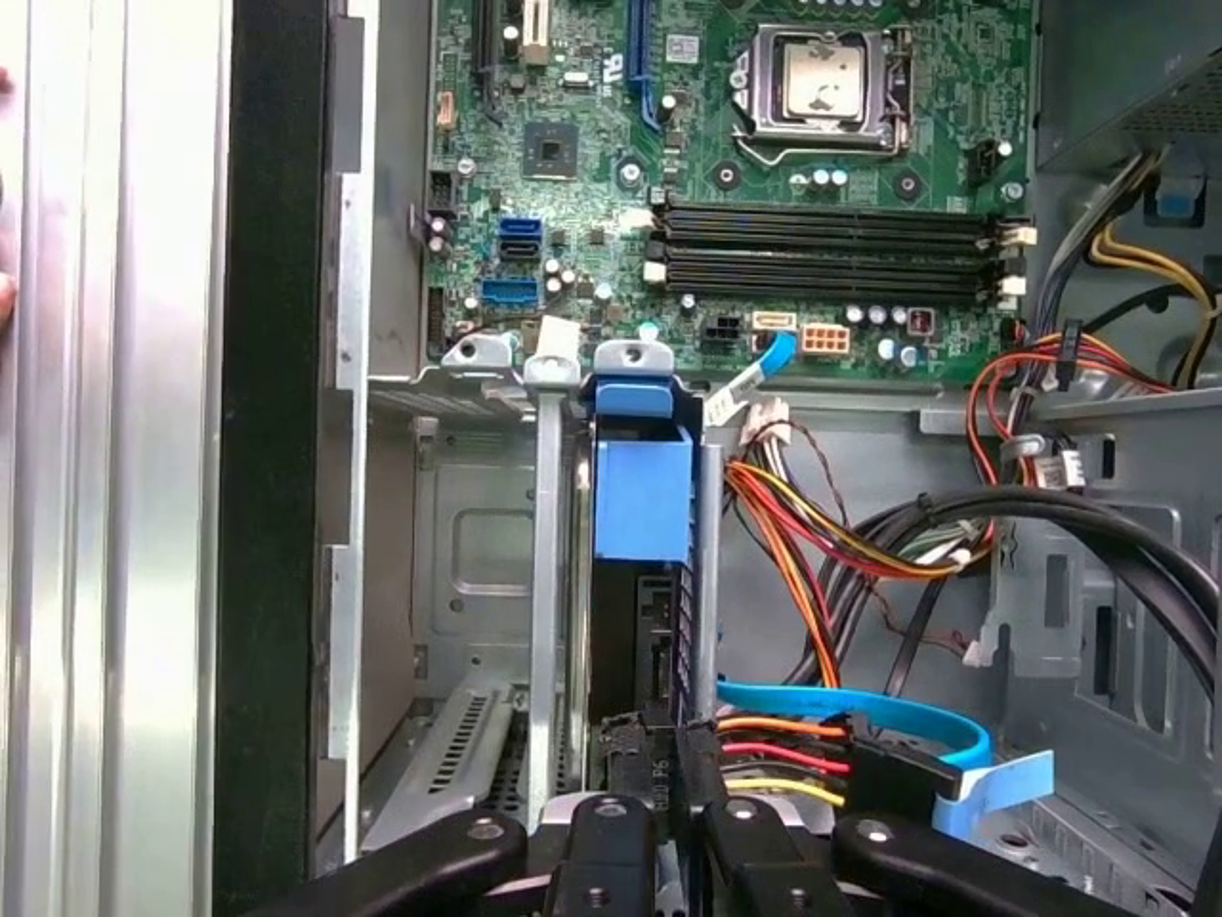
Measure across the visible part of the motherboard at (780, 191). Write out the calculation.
Physical size ≈ 24.9 cm
Endpoints: (428, 191), (1024, 191)
Apparent size = 1024 - 428 = 596 px
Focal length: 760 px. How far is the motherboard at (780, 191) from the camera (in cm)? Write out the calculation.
Depth = focal length · physical size / apparent size = 760 · 24.9 / 596 = 31.8 cm
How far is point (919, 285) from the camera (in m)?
0.310
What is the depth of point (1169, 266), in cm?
26.5
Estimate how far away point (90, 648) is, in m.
0.325
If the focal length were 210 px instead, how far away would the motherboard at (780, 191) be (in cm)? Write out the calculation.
Depth = focal length · physical size / apparent size = 210 · 24.9 / 596 = 8.8 cm
